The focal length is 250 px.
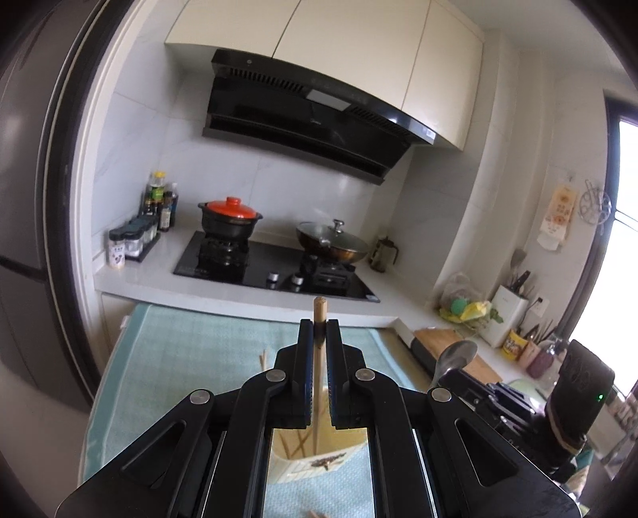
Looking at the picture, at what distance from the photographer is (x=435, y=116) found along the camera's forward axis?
0.784 m

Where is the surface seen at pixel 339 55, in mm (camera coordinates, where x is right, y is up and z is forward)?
(73, 699, 603)

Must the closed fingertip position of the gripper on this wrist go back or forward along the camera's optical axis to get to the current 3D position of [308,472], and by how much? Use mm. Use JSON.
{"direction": "forward", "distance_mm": 159}

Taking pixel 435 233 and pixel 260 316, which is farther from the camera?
pixel 435 233

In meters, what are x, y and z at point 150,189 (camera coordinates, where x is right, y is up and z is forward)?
(-0.677, 0.303, 0.804)

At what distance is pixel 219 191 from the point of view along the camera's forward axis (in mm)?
1043

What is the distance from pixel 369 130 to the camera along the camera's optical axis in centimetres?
92.3

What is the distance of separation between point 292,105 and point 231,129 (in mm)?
270

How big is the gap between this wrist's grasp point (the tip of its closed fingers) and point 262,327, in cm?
58.0

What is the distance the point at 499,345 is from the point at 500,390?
92.3cm

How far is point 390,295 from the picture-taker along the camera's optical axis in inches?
40.45

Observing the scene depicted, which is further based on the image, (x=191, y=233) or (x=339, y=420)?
(x=191, y=233)

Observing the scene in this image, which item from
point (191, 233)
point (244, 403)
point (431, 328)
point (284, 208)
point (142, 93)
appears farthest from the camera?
point (284, 208)

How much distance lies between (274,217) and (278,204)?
0.067 meters

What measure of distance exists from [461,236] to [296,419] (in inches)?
42.21

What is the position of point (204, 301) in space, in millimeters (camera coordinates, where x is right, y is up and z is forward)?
(-309, -102, 620)

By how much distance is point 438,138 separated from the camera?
34.47 inches

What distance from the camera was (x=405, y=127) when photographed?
79.4cm

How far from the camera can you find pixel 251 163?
1.037 metres

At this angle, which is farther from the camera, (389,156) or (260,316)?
(389,156)

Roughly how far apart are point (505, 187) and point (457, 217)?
1.011 feet

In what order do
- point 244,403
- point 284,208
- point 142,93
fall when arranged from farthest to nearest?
point 284,208 > point 142,93 > point 244,403

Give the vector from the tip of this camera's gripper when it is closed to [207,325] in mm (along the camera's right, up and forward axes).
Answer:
(-293, -129, 467)

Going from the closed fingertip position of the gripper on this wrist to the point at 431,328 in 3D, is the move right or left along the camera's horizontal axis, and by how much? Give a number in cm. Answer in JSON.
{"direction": "right", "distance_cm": 42.0}

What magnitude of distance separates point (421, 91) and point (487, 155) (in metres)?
0.393

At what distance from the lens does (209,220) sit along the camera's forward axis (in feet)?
2.605

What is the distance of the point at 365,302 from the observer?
89.7 cm
